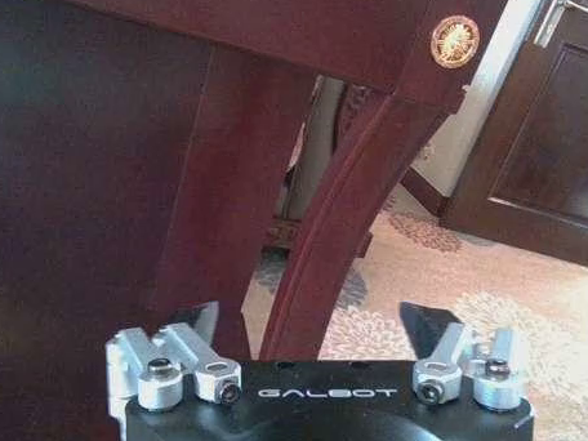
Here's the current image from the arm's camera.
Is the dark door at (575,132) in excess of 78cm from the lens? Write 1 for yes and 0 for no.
1
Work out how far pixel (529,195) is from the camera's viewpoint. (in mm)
2055mm
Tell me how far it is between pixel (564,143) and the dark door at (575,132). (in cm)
6cm
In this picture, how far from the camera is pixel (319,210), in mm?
538mm
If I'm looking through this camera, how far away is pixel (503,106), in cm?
188cm
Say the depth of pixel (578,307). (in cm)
180cm
